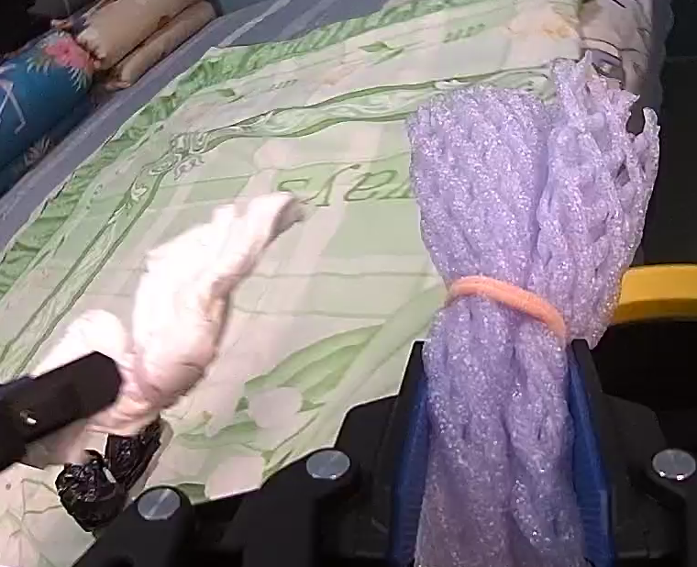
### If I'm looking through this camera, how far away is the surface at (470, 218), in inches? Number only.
4.8

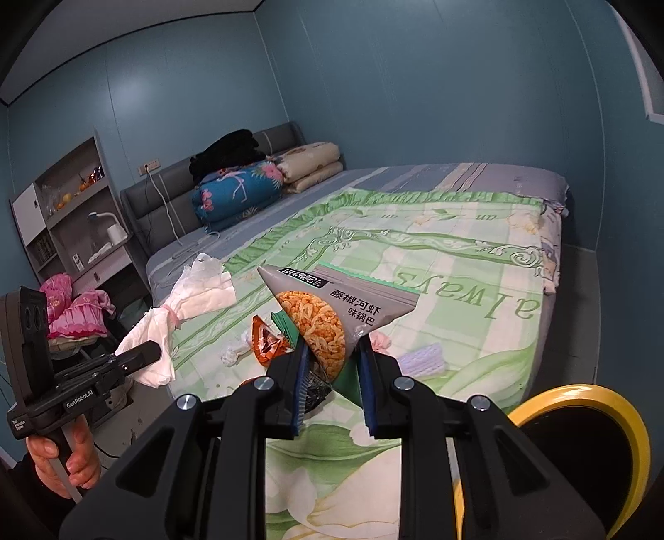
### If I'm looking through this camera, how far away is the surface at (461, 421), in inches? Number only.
2.5

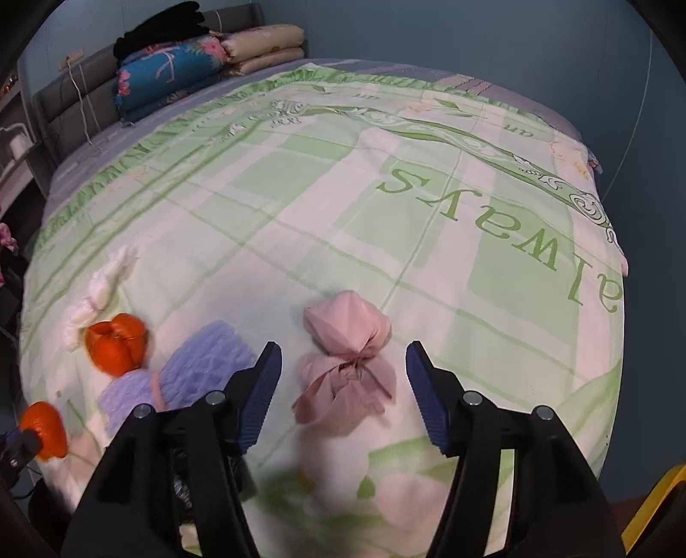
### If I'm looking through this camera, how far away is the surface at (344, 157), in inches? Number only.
12.8

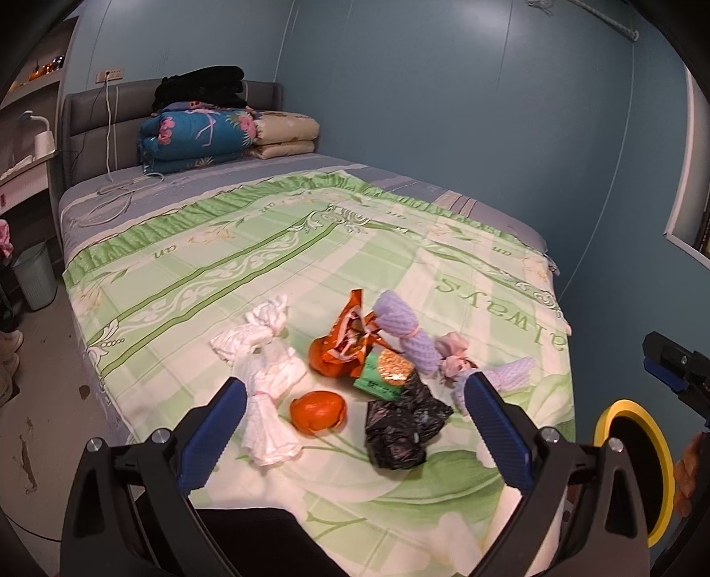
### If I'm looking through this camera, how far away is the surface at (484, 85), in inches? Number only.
44.7

